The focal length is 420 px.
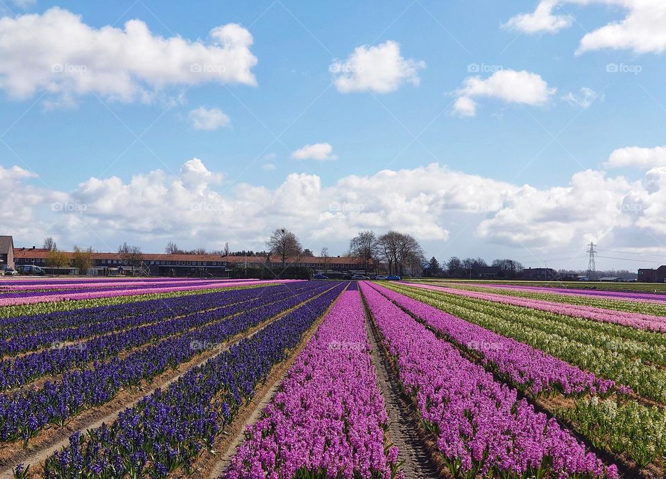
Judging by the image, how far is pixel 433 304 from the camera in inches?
1008

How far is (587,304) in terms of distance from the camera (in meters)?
28.1

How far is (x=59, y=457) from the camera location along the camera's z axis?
15.9 ft

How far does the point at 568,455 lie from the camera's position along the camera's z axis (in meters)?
4.81

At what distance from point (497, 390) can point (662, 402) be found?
3267 mm

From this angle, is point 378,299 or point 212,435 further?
point 378,299

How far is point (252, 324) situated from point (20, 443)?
11.2m

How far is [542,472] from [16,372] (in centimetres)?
975

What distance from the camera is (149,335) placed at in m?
13.9

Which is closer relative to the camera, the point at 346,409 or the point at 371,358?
the point at 346,409

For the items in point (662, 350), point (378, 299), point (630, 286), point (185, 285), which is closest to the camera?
point (662, 350)

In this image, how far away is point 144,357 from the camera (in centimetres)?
1031

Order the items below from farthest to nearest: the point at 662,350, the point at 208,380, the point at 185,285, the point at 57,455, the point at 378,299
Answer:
the point at 185,285 > the point at 378,299 > the point at 662,350 > the point at 208,380 > the point at 57,455

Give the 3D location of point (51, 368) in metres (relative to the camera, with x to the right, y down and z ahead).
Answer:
(-6.25, 2.87, 9.27)

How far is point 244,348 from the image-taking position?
37.1ft

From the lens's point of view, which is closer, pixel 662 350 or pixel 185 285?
pixel 662 350

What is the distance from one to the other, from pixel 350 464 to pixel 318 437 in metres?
0.76

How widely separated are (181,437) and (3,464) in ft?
7.97

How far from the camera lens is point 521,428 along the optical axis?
575cm

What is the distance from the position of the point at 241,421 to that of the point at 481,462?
12.6 feet

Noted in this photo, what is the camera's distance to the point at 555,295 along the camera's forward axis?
3859cm

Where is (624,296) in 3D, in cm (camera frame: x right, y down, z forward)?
(2725, 531, 3897)

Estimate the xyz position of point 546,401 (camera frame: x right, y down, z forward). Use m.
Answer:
(4.05, 3.08, 7.93)
